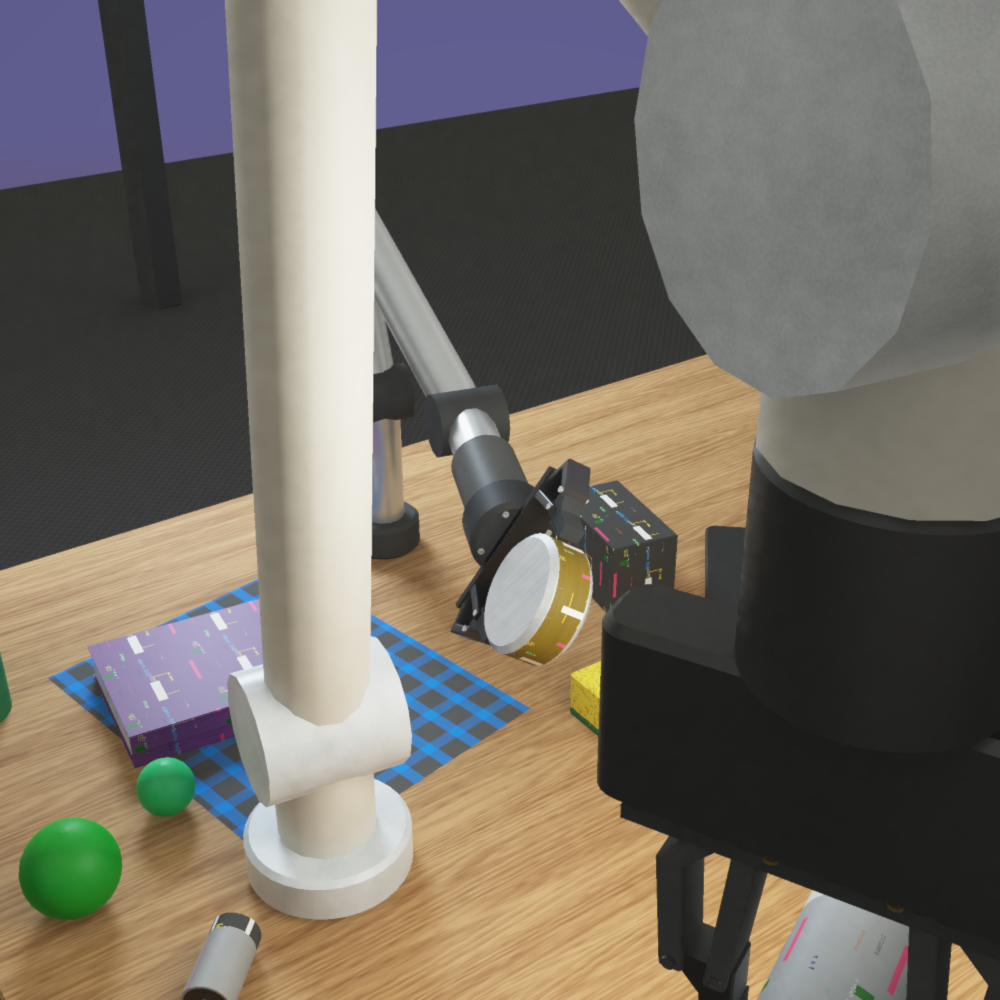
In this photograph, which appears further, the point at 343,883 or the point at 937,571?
the point at 343,883

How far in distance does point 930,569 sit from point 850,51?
0.110 meters

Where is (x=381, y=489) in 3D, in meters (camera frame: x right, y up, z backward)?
(-0.115, 0.010, -1.274)

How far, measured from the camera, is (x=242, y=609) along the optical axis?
116.7 cm

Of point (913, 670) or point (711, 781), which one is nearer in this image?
point (913, 670)

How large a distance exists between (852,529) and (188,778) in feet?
2.565

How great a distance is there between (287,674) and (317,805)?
11.2 centimetres

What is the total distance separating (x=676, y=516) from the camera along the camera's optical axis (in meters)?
1.373

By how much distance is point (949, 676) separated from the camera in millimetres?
287

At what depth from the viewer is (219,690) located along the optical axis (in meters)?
1.063

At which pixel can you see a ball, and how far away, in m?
(165, 787), 0.954 m

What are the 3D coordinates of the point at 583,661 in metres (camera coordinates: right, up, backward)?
(0.073, -0.142, -1.148)

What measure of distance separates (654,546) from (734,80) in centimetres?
95.2

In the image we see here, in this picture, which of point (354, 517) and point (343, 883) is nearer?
point (354, 517)

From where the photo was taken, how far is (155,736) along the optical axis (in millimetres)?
1022

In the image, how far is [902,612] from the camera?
279mm

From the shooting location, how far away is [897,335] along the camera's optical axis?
225mm

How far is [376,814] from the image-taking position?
92.8 centimetres
